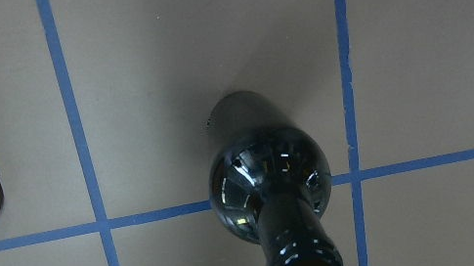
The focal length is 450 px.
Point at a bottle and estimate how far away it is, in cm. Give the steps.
Pixel: (271, 174)
Edges: (215, 210), (330, 194)
Size in the image = √((330 - 215)² + (210 - 194)²) = 116 px
Actual size ≈ 6.7 cm
Depth = focal length · actual size / size in the image = 450 · 6.7 / 116 = 26.0 cm
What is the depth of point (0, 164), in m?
0.396
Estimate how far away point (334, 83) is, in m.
0.405
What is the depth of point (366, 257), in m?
0.460
